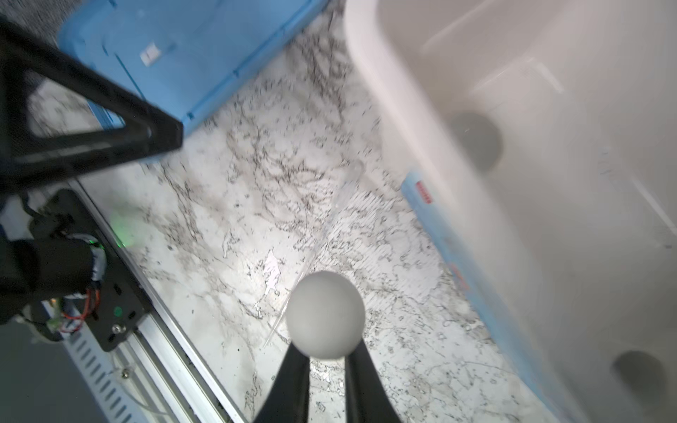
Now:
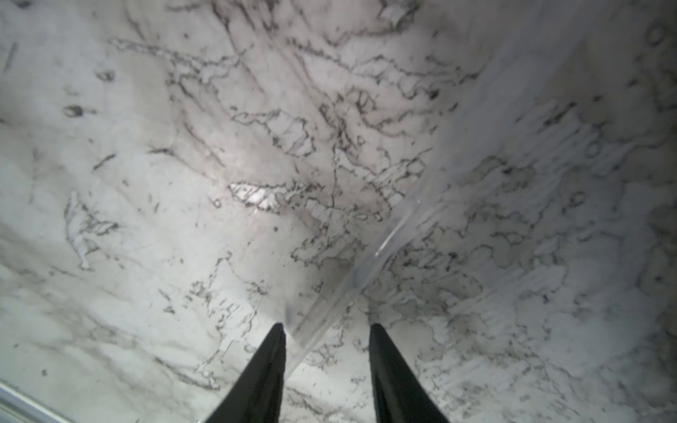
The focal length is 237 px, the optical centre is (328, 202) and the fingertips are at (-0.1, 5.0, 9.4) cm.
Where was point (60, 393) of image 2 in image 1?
[194, 325]
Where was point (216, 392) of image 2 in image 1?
[260, 320]
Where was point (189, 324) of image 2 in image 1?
[255, 280]
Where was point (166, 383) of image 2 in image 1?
[240, 315]
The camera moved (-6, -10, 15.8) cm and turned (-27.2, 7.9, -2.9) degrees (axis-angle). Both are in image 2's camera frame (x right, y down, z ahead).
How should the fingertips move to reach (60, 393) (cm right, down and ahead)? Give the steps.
In image 1: (194, 325)
Lens distortion: small
With the camera's turn undone = (194, 325) rotated by (27.2, -7.9, 2.9) degrees = (162, 200)
Parallax in y = 200 - 393 = -193 px
Pixels from centre = 200 - 202 = -2 px
Depth = (focal length * move down - pixels from centre * move ahead) / parallax = (237 * (-10) - (-2) * 15.8) / (-193) = (-2370 - (-31.6)) / (-193) = -2338.4 / (-193) = 12.1 cm
Right of the camera ≈ -13.7 cm
Down from the camera ≈ 9.2 cm
From the fingertips = (right, down, depth) - fingertips = (-13.7, 9.2, 12.1) - (-0.1, 5.0, 9.4) = (-13.6, 4.2, 2.7) cm
Between the fingers? no
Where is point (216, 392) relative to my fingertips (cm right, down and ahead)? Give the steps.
In image 1: (260, 320)
Lens distortion: small
With the camera's turn undone = (260, 320) rotated by (27.2, -7.9, 2.9) degrees = (229, 197)
Parallax in y = 197 - 392 = -195 px
Pixels from centre = 197 - 202 = -5 px
Depth = (focal length * move down - pixels from centre * move ahead) / parallax = (237 * (-10) - (-5) * 15.8) / (-195) = (-2370 - (-79)) / (-195) = -2291 / (-195) = 11.7 cm
Right of the camera ≈ -5.5 cm
Down from the camera ≈ 8.8 cm
From the fingertips = (right, down, depth) - fingertips = (-5.5, 8.8, 11.7) - (-0.1, 5.0, 9.4) = (-5.4, 3.8, 2.3) cm
Between the fingers? no
